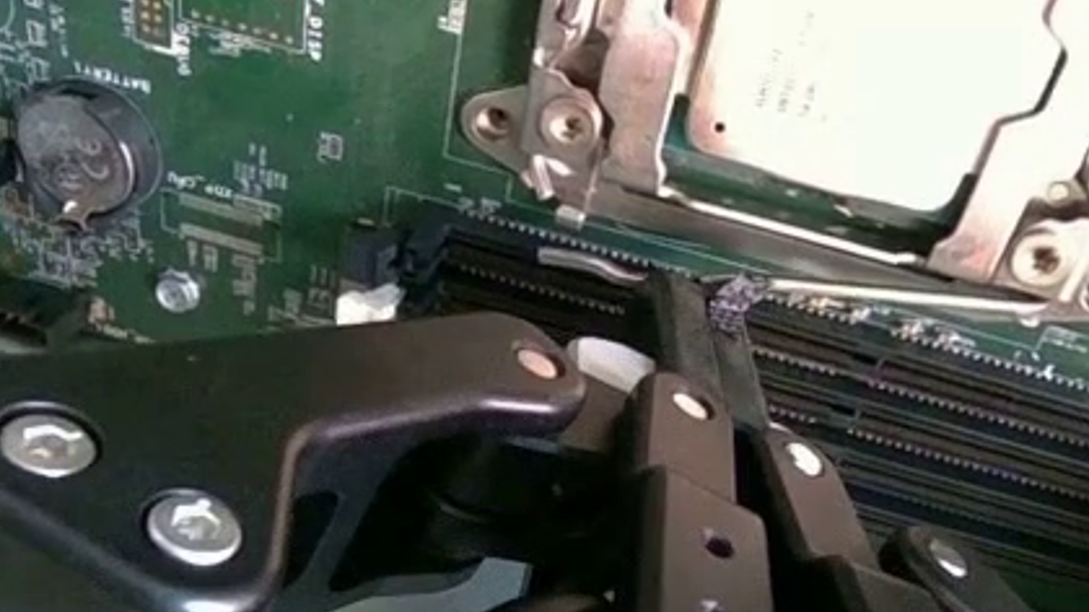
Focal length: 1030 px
After exchanging the two side halves of this picture, would the right half contain the part of the green motherboard at (299, 14)?
Answer:
yes
If an object at the centre and the green motherboard at (299, 14) were listed from left to right, would the green motherboard at (299, 14) be listed before or after the centre object?
Answer:
before
